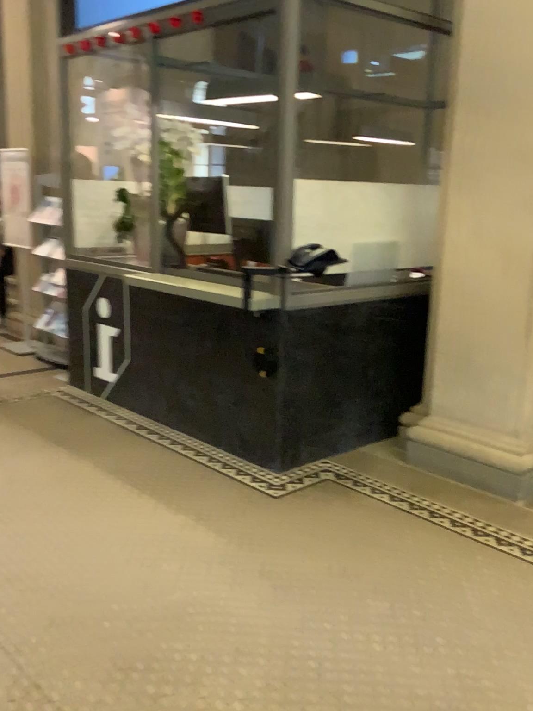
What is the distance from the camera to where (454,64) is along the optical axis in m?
3.79

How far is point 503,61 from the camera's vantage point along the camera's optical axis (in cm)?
357

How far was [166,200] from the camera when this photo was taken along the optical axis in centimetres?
490

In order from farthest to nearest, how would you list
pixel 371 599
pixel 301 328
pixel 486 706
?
pixel 301 328, pixel 371 599, pixel 486 706

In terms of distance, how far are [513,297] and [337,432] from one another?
1.30m

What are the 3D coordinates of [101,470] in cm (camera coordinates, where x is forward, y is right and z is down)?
(401, -90, 63)

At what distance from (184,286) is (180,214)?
0.94m

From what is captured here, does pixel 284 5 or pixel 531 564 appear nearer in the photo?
pixel 531 564

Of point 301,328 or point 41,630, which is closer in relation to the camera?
point 41,630

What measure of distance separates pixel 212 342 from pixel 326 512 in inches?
50.3

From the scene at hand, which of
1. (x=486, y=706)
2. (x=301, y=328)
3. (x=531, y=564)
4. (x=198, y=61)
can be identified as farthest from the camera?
(x=198, y=61)

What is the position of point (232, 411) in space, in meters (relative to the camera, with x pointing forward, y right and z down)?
(4.27, -0.20, 0.33)

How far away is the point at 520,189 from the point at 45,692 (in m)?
2.99

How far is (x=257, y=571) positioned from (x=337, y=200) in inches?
82.2

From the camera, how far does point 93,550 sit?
3.13m

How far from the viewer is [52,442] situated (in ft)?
14.4

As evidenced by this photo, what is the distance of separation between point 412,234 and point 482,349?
3.41 feet

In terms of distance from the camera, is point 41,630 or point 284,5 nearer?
point 41,630

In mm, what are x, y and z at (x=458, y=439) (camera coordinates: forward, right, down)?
(3954, 1037, 454)

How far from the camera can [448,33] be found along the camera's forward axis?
3.82 m

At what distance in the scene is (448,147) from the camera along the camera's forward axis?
3890 millimetres

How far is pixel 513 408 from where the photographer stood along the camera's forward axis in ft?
12.5

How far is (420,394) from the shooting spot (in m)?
4.70
